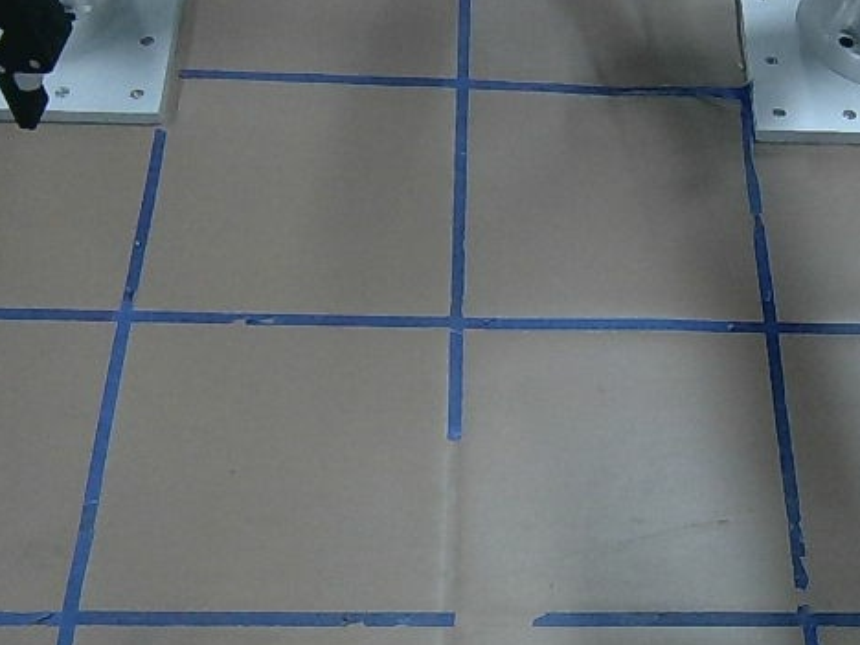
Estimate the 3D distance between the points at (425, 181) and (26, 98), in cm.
46.8
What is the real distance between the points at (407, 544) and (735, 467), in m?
0.24
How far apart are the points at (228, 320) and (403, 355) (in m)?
0.13
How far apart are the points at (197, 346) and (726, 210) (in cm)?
43.0
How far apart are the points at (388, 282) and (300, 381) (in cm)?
10.9
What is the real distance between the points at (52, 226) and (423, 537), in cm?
39.7
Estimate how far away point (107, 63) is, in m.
1.07
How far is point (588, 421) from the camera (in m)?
0.94
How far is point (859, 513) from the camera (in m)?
0.91
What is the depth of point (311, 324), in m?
0.96
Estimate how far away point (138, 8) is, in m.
1.10
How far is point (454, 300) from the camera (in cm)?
98.4
